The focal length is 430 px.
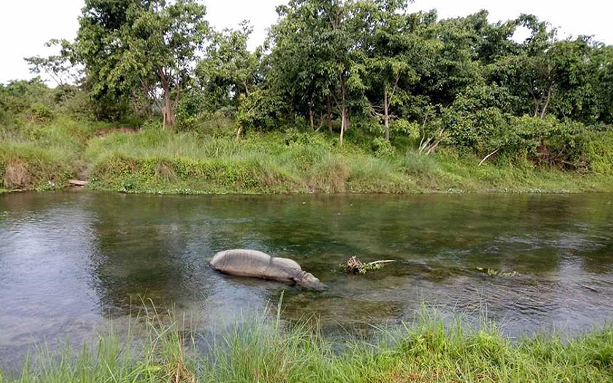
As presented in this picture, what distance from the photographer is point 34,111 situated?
63.5 feet

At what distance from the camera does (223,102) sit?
1992cm

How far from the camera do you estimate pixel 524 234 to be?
364 inches

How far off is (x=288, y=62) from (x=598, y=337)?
51.2 feet

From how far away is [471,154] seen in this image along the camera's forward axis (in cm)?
1875

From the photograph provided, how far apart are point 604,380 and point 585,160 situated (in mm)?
20390

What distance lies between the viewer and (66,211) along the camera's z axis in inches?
395

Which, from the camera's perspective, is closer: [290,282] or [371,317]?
[371,317]

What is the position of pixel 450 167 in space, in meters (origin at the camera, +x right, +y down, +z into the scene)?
(5.99, -0.99, 17.66)

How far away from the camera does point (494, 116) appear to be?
18359 millimetres

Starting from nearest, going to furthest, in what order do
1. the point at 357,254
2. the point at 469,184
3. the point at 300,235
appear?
the point at 357,254 < the point at 300,235 < the point at 469,184

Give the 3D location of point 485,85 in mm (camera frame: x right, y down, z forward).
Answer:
(7948, -4701, 18875)

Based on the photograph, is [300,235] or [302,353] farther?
[300,235]

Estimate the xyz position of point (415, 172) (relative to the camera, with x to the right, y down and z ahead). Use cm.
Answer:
(417, -72, 1623)

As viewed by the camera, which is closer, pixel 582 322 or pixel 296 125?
pixel 582 322

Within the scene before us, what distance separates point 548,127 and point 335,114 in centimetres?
925

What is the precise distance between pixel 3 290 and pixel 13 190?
8.50 metres

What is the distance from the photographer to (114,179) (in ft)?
44.1

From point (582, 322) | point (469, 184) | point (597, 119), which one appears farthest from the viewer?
point (597, 119)

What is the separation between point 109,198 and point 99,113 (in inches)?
433

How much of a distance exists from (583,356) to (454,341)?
0.96 metres

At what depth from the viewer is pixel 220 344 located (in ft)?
13.3

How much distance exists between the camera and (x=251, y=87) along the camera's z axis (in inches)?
779
